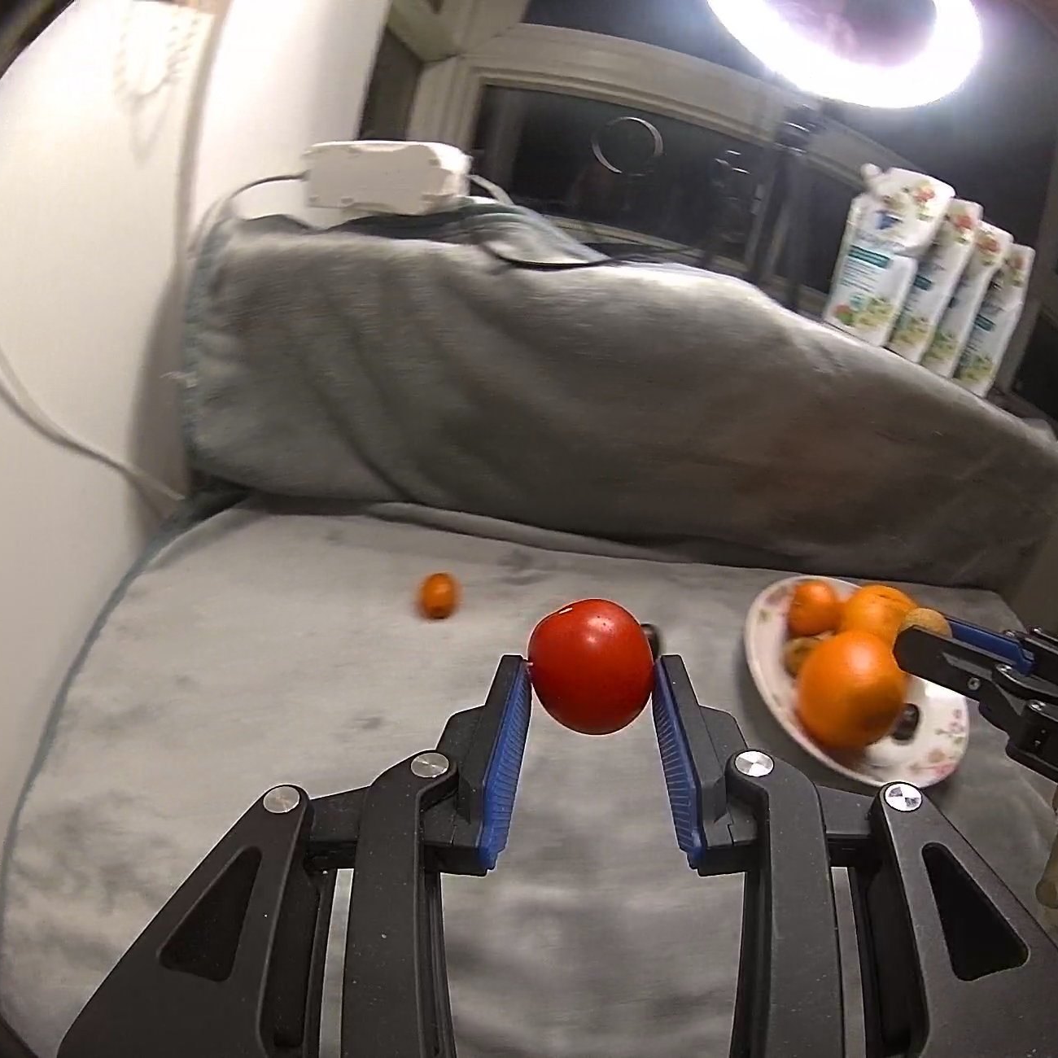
Explaining to a person looking back at the camera: is the small orange fruit at [852, 681] on their left or right relative to the red tomato at [590, 655]? Left.
Would you advise leaving a bigger empty area for the small orange fruit at [852, 681] than for the red tomato at [590, 655] on a desk? Yes.
Does the red tomato at [590, 655] fall short of being as far from the camera as the small orange fruit at [852, 681]? Yes.
Relative to the flowered white plate at [929, 758], is steering to the left a move toward or away from it? Away from.
If a radar at the camera scanned the scene, which of the red tomato at [590, 655] or the small orange fruit at [852, 681] would give the longer echo delay? The small orange fruit.
In a vertically flipped version of this photo, is the small orange fruit at [852, 681] on the right or left? Right.
